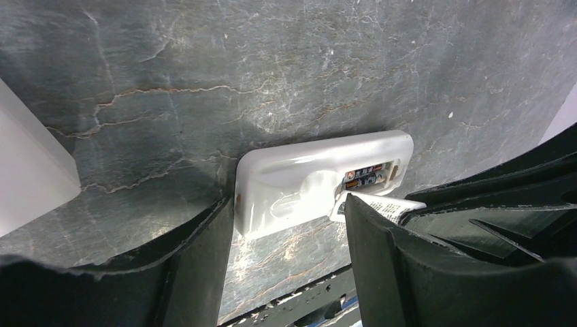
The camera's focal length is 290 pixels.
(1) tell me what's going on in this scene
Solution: a glossy white rounded object with an opening in one end lies on a dark grey surface with brownish crack-like veins. two black gripper fingers reach in from the bottom, and part of another white object shows at the left edge.
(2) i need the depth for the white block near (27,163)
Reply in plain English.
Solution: Close to 7.1 centimetres.
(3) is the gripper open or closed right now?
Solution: open, fingers apart
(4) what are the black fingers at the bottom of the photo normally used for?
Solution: they're used for gripping and picking things up.
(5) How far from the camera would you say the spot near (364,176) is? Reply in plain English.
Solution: Roughly 18.2 centimetres.
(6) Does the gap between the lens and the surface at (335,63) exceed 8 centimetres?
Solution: Yes
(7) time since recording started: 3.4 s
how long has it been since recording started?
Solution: 3.4 s
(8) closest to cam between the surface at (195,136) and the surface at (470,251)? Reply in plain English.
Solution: The surface at (195,136) is closer to the camera.
